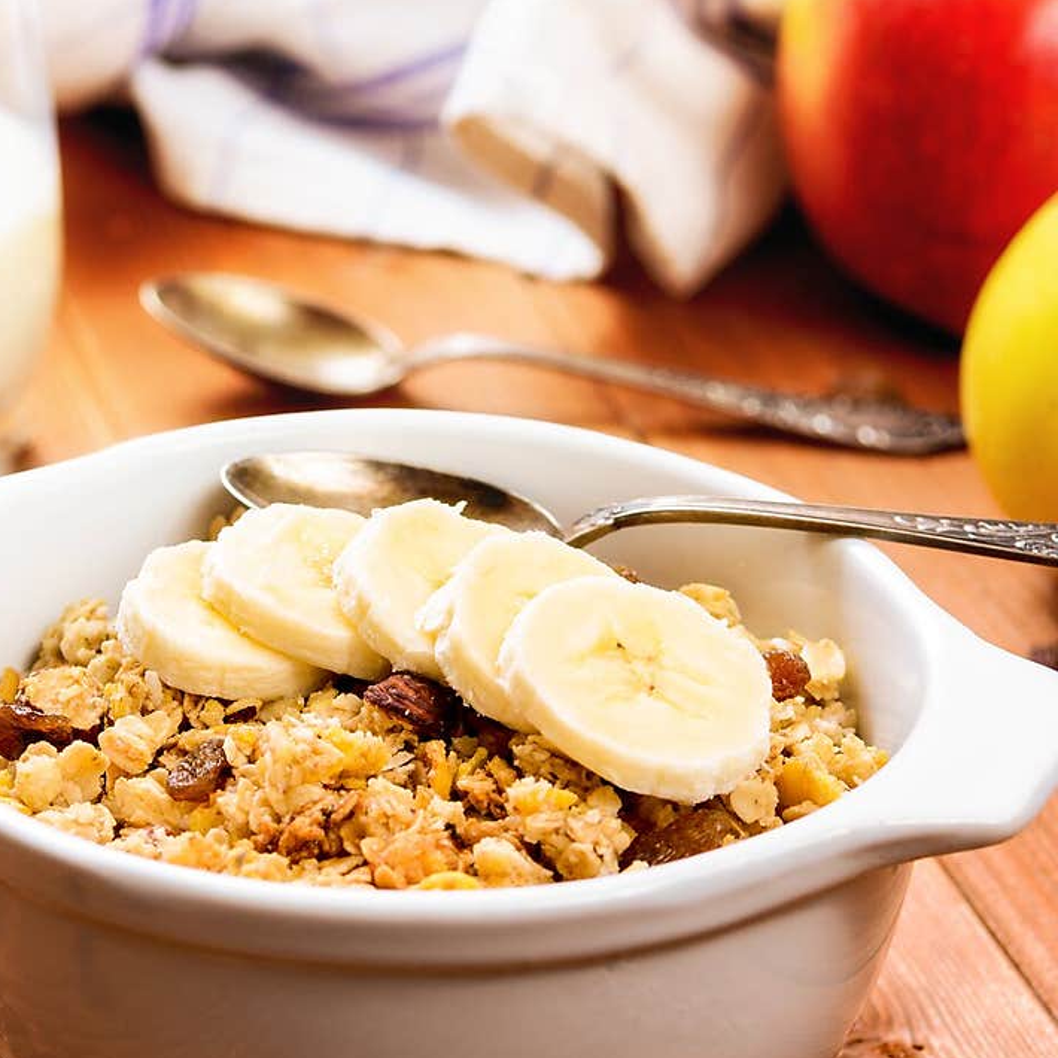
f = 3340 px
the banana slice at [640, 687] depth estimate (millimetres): 382
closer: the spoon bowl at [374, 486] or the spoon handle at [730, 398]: spoon bowl
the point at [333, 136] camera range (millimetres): 680
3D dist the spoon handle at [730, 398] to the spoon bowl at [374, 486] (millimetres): 153
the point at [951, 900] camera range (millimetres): 459
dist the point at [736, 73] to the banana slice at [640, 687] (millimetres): 290
